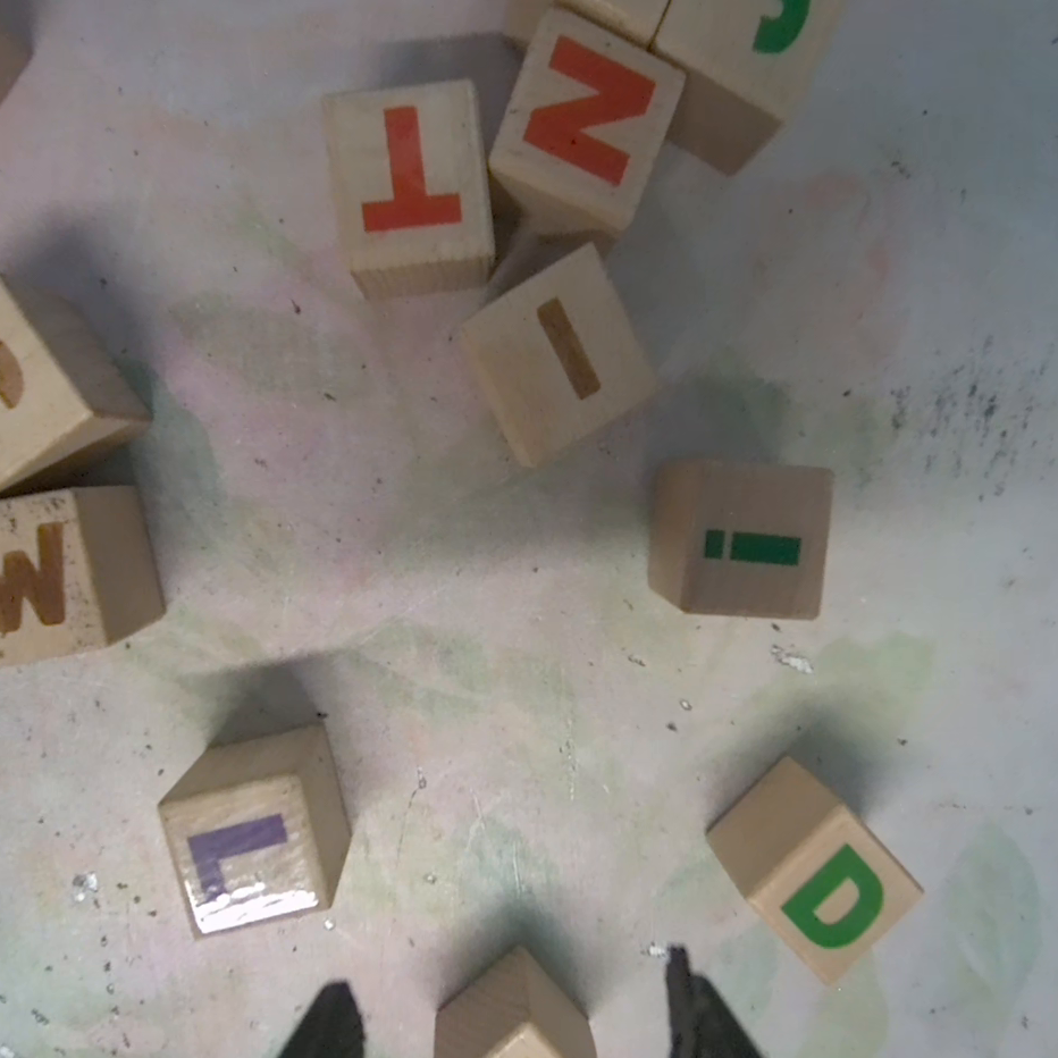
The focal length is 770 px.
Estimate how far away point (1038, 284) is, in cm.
18.3
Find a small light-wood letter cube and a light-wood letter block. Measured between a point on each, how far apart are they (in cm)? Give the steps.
Small light-wood letter cube: at (808, 864), depth ≈ 16.7 cm
Light-wood letter block: at (255, 825), depth ≈ 15.8 cm
Offset in the image plane ≈ 11.9 cm
Depth offset = 16.7 - 15.8 = 0.9 cm
Total distance = √(offset in the image plane² + depth offset²) = √(11.9² + 0.9²) = 11.9 cm
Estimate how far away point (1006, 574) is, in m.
0.192
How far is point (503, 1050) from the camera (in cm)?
17.0
